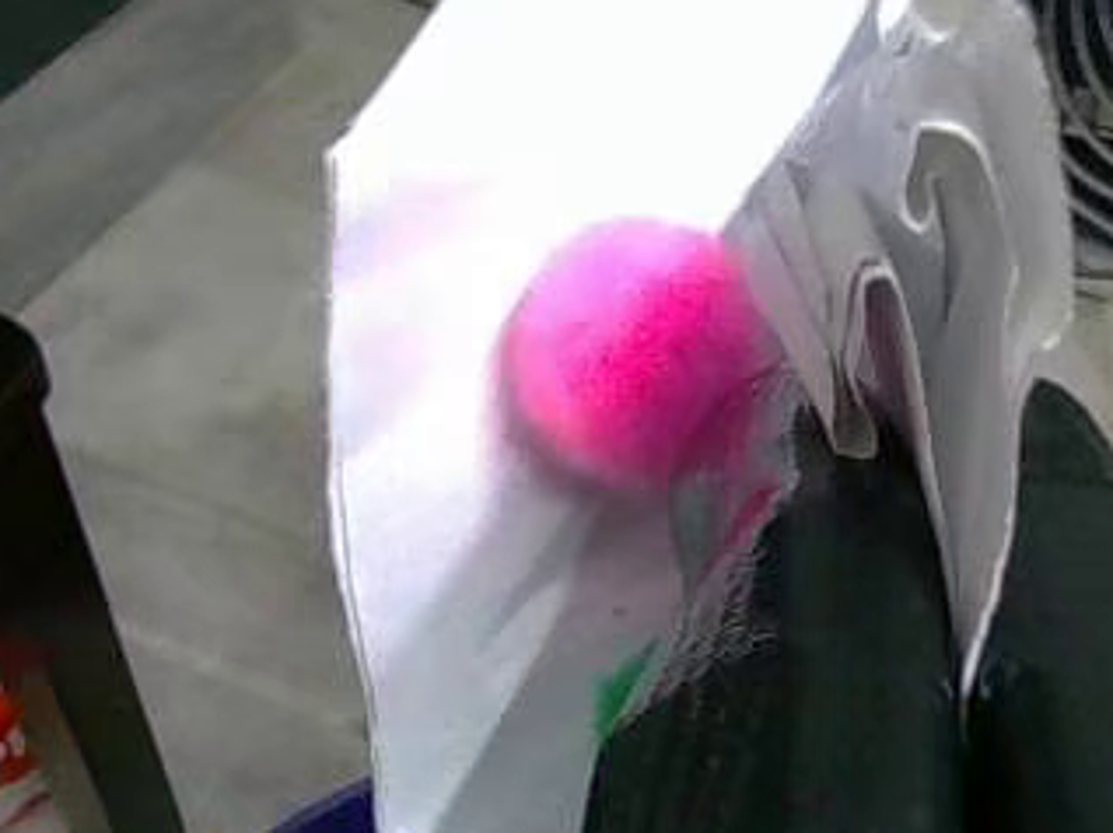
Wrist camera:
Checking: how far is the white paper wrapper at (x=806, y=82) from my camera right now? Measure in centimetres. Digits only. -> 12.3
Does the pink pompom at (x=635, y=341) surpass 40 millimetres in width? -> no
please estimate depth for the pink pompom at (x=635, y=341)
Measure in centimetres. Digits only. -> 11.1
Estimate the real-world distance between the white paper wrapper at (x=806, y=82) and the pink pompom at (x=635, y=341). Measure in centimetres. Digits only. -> 2.9
